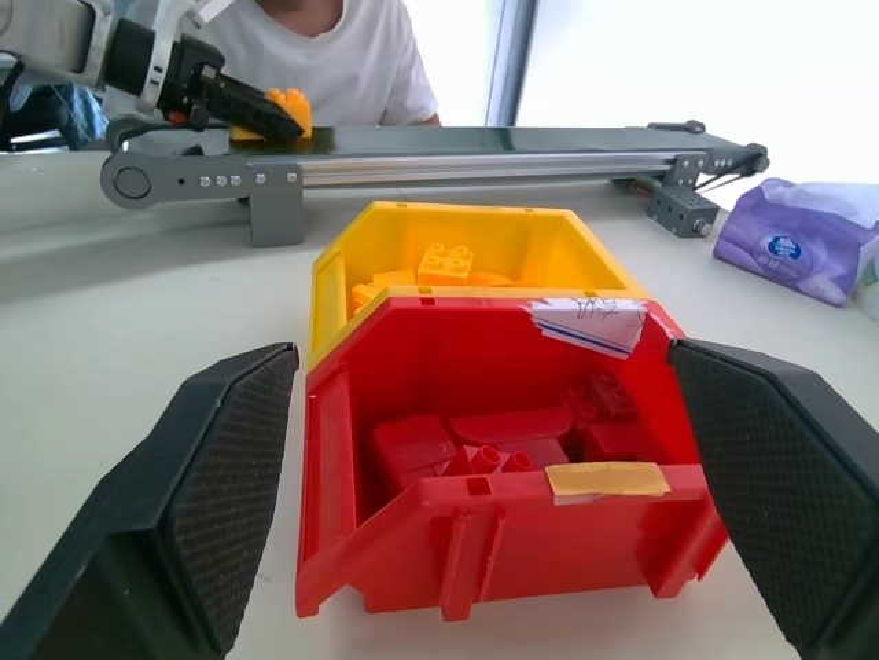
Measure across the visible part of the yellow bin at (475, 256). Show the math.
Actual size: about 18.4 cm
Endpoints: (313, 290), (591, 233)
Size in the image = sqrt((591 - 313)^2 + (290 - 233)^2) = 284 px
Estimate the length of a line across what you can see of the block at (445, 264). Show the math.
Actual size: about 3.3 cm
Endpoints: (420, 264), (471, 264)
Size in the image = 471 - 420 = 51 px
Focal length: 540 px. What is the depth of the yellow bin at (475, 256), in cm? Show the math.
Depth = focal length * actual size / size in the image = 540 * 18.4 / 284 = 35.0 cm
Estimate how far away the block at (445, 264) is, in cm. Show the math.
Depth = focal length * actual size / size in the image = 540 * 3.3 / 51 = 34.9 cm
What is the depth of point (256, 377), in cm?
8.1
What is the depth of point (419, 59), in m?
0.90
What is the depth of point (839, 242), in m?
0.47
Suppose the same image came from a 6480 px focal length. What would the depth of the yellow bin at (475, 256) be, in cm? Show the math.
Depth = focal length * actual size / size in the image = 6480 * 18.4 / 284 = 419.8 cm
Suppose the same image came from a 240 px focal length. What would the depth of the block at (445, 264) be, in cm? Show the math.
Depth = focal length * actual size / size in the image = 240 * 3.3 / 51 = 15.5 cm
